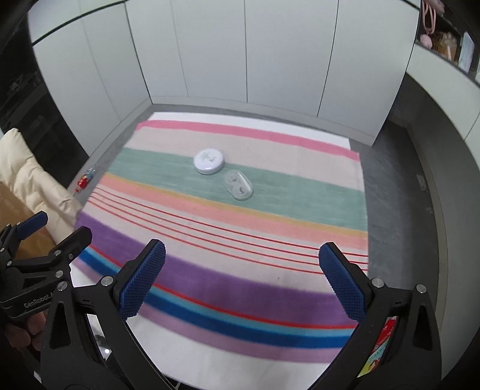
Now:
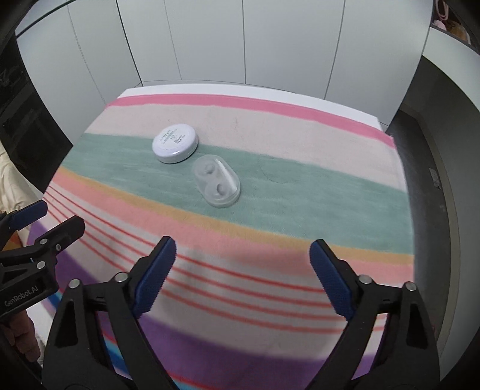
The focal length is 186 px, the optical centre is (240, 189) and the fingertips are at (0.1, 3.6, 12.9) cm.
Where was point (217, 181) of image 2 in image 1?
[239, 185]
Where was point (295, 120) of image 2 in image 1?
[286, 145]
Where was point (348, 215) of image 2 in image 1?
[317, 205]
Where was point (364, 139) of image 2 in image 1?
[335, 156]
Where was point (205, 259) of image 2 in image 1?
[233, 229]
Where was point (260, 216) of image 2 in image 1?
[264, 205]
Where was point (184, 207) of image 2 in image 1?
[219, 200]
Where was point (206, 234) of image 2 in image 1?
[234, 215]
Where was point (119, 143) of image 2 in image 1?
[163, 159]
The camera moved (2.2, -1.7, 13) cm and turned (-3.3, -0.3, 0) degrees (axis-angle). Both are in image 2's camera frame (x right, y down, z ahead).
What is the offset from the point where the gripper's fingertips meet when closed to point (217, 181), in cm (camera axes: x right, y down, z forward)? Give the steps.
Match in image 1: (239, 185)
Lens distortion: small
With the camera's turn undone = (239, 185) rotated by (3.3, 0.3, 0) degrees = (240, 174)
Parallax in x = 240 - 217 = 23 px
Pixels from centre = 240 - 240 = 0 px
Depth = (focal length × move right - pixels from centre × move ahead) / parallax = (186 × 2.2 - 0 × 13) / 23 = (409.2 - 0) / 23 = 409.2 / 23 = 17.8 cm
Right of the camera = (x - centre x) × depth / focal length = (217 - 240) × 17.8 / 186 = -2.2 cm
Down from the camera = (y - centre y) × depth / focal length = (181 - 189) × 17.8 / 186 = -0.8 cm
Offset = (right, down, depth) - fingertips = (-2.2, -0.8, 17.8) - (0.1, 3.6, 12.9) = (-2.3, -4.4, 4.9) cm
Would closing now pinch that exact spot? no
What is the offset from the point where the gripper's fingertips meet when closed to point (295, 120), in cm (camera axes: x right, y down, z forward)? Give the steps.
Match in image 1: (286, 145)
Lens distortion: too large to triangulate
Depth by eye ≈ 23.7 cm
Right of the camera ≈ 7.5 cm
Down from the camera ≈ -9.6 cm
Offset = (right, down, depth) - fingertips = (7.5, -9.6, 23.7) - (0.1, 3.6, 12.9) = (7.4, -13.2, 10.8) cm
Would closing now pinch that exact spot? no
